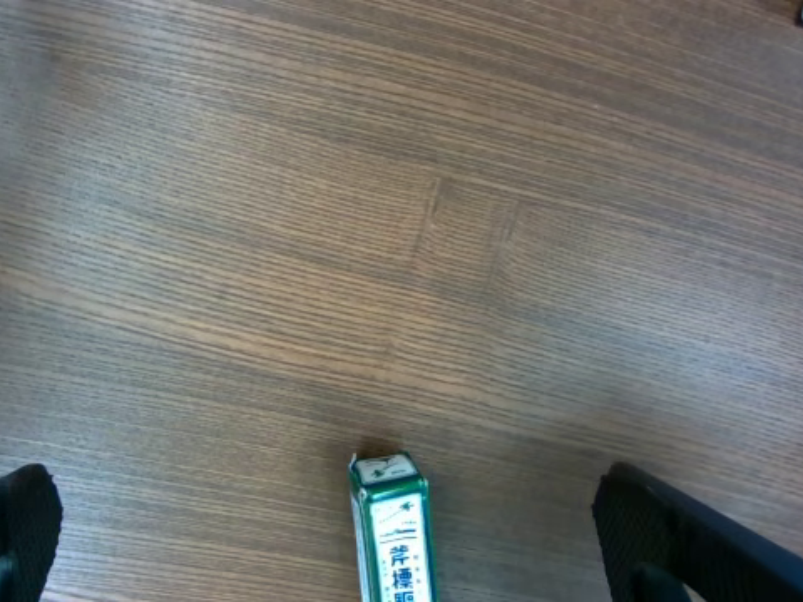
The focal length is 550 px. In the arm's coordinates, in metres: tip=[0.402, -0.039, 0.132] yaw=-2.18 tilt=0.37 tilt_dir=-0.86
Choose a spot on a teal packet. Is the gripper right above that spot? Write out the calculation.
Teal packet: pixel (390, 487)
Spot straight below the gripper: (297, 347)
Gap right in the picture ~ 0.038 m
Gap up in the picture ~ -0.054 m
Picture right, in the arm's axes = (cos(yaw), sin(yaw)) = (cos(-2.18), sin(-2.18)) = (-0.572, -0.820)
Picture up, in the arm's axes = (-sin(yaw), cos(yaw)) = (0.820, -0.572)
Move = gap right * picture right + gap up * picture up = 0.038 * (-0.572, -0.820) + (-0.054) * (0.820, -0.572) = (-0.066, 0.000) m
Goal = tip + move = (0.402, -0.039) + (-0.066, 0.000) = (0.336, -0.039) m
Distance to move = sqrt((-0.066)**2 + 0.000**2) = 0.066 m
Lined up (within 0.02 m)? 0.066 >= 0.02, so no
